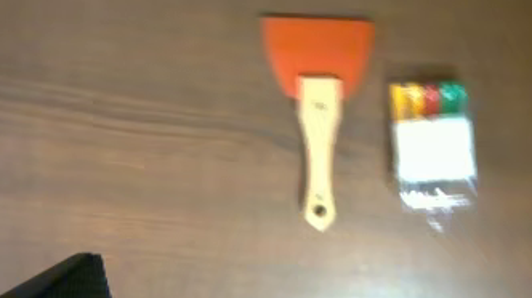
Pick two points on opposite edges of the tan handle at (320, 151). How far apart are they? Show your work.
True size ≈ 12.9 cm
Opposite edges: (320, 77), (320, 229)
Apparent size = 229 - 77 = 152 px
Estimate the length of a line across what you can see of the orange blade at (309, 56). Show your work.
True size ≈ 8.6 cm
Opposite edges: (270, 56), (367, 56)
Apparent size = 367 - 270 = 97 px
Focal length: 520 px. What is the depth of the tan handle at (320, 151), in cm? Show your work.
Distance from the camera = focal length × true size / apparent size = 520 × 12.9 / 152 = 44.1 cm
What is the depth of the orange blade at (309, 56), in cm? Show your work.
Distance from the camera = focal length × true size / apparent size = 520 × 8.6 / 97 = 46.1 cm
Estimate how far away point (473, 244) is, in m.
0.48
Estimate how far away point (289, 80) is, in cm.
44.9
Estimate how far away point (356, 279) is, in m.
0.46
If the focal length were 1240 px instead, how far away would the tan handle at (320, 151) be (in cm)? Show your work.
Distance from the camera = focal length × true size / apparent size = 1240 × 12.9 / 152 = 105.2 cm
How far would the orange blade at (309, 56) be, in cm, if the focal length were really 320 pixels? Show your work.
Distance from the camera = focal length × true size / apparent size = 320 × 8.6 / 97 = 28.4 cm
